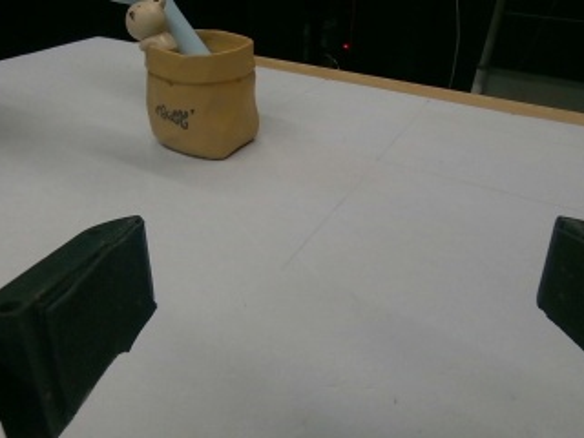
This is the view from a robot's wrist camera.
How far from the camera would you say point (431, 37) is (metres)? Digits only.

1.548

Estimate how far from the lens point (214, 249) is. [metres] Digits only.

0.220

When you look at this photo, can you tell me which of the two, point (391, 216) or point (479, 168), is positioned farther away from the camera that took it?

point (479, 168)

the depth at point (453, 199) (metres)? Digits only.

0.253

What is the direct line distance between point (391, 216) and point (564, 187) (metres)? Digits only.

0.129

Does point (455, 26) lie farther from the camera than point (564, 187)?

yes

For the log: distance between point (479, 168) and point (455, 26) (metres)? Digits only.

1.458

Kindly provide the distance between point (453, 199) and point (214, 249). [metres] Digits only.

0.154

